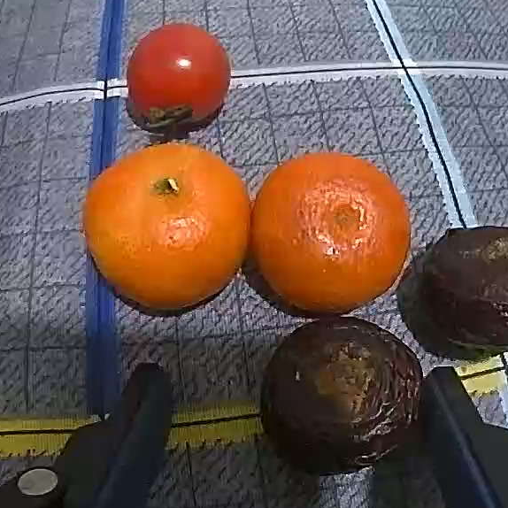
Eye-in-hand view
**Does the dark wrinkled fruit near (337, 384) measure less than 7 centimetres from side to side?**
Yes.

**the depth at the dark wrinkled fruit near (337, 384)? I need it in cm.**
Maybe 11 centimetres.

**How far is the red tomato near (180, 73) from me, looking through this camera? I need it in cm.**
That's 14 centimetres.

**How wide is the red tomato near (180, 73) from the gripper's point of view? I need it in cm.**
Roughly 3 centimetres.

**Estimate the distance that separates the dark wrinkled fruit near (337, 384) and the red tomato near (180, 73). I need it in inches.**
Estimated: 4 inches.

